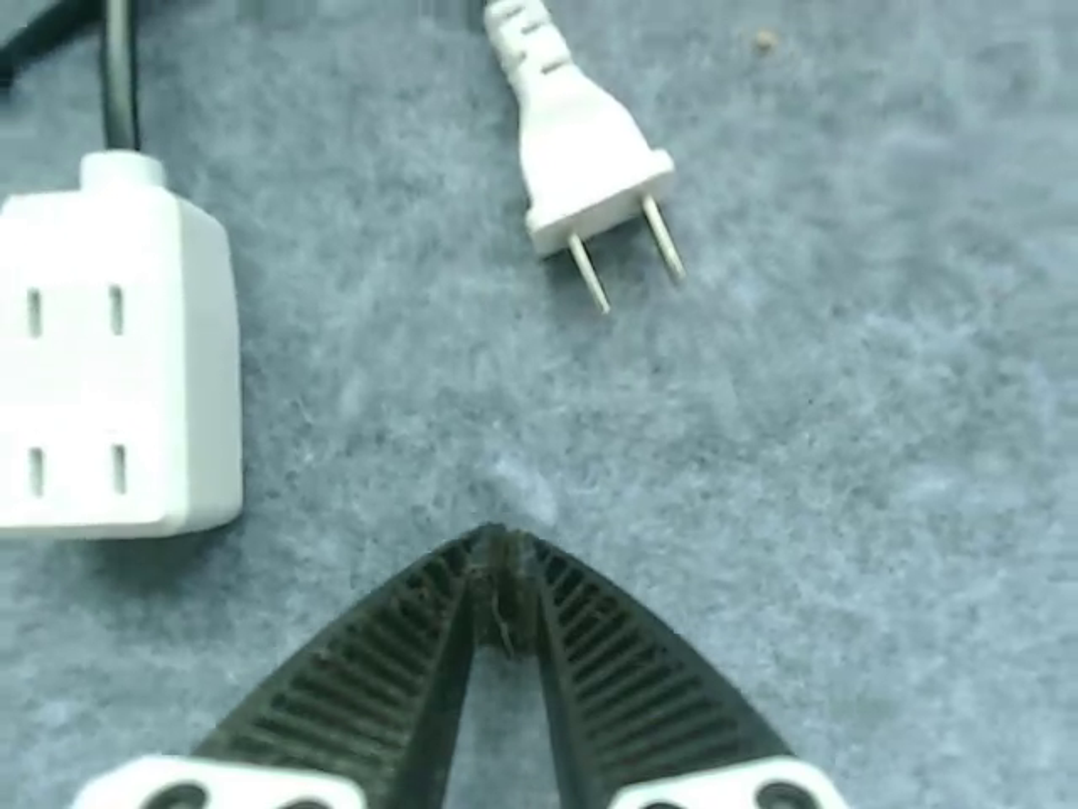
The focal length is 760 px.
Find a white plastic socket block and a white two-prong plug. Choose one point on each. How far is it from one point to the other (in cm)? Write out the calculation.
White plastic socket block: at (118, 287), depth ≈ 10.8 cm
White two-prong plug: at (593, 172), depth ≈ 11.3 cm
Gap across the image ≈ 7.0 cm
Depth gap = 11.3 - 10.8 = 0.5 cm
Distance = √(gap across the image² + depth gap²) = √(7.0² + 0.5²) = 7.0 cm
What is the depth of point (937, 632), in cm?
12.2
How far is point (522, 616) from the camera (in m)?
0.11
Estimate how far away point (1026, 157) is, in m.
0.12
